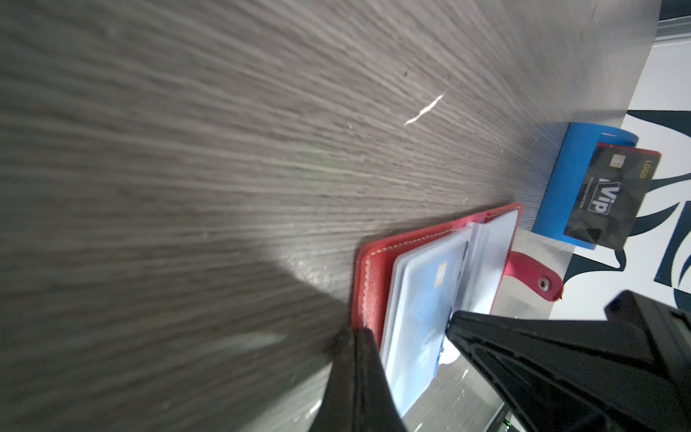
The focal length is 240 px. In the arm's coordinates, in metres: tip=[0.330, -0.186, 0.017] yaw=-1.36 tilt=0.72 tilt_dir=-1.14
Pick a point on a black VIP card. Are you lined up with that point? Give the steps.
Black VIP card: pixel (606, 198)
Spot straight below the gripper: (347, 346)
Gap right in the image ≈ 0.266 m
Gap up in the image ≈ 0.018 m
Image right, in the arm's axes = (cos(yaw), sin(yaw)) = (cos(-1.36), sin(-1.36)) = (0.209, -0.978)
Image up, in the arm's axes = (-sin(yaw), cos(yaw)) = (0.978, 0.209)
Move = gap right * image right + gap up * image up = 0.266 * (0.209, -0.978) + 0.018 * (0.978, 0.209) = (0.073, -0.256) m
New position = tip + move = (0.330, -0.186) + (0.073, -0.256) = (0.403, -0.442) m
Length of the move = sqrt(0.073^2 + (-0.256)^2) = 0.266 m
Lined up (within 0.02 m)? 0.266 >= 0.02, so no
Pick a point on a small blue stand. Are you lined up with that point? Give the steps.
Small blue stand: pixel (561, 194)
Spot straight below the gripper: (347, 346)
Gap right in the image ≈ 0.245 m
Gap up in the image ≈ 0.019 m
Image right, in the arm's axes = (cos(yaw), sin(yaw)) = (cos(-1.36), sin(-1.36)) = (0.209, -0.978)
Image up, in the arm's axes = (-sin(yaw), cos(yaw)) = (0.978, 0.209)
Move = gap right * image right + gap up * image up = 0.245 * (0.209, -0.978) + 0.019 * (0.978, 0.209) = (0.070, -0.236) m
New position = tip + move = (0.330, -0.186) + (0.070, -0.236) = (0.400, -0.422) m
Length of the move = sqrt(0.070^2 + (-0.236)^2) = 0.246 m
Lined up (within 0.02 m)? 0.246 >= 0.02, so no
